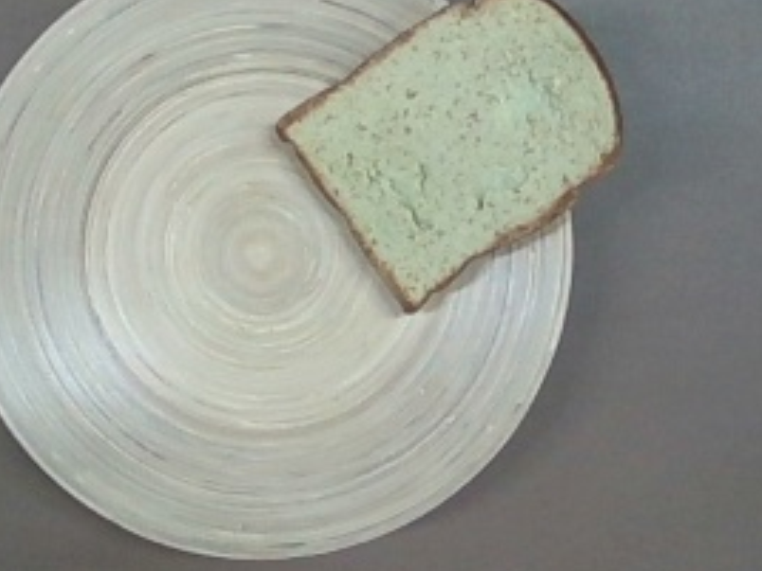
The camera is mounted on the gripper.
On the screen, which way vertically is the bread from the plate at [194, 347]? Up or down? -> up
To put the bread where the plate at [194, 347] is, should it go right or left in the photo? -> left
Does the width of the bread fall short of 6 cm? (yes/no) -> no
